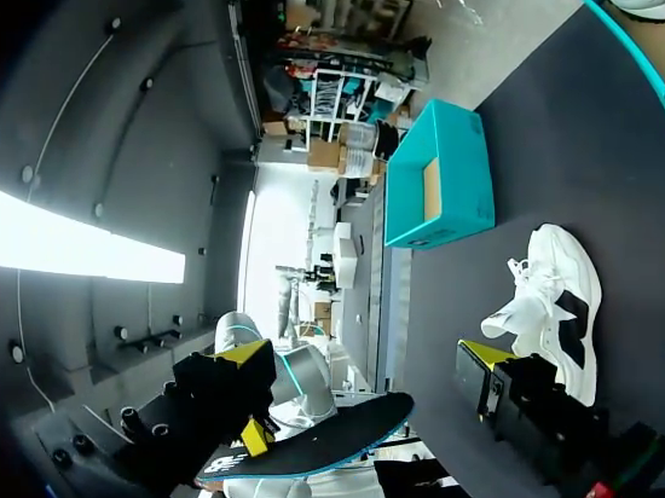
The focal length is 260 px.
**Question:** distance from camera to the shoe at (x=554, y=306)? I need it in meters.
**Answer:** 0.215 meters

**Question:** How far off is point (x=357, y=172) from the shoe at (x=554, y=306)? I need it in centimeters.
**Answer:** 276.3 centimeters

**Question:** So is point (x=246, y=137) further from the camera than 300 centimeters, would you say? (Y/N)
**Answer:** Y

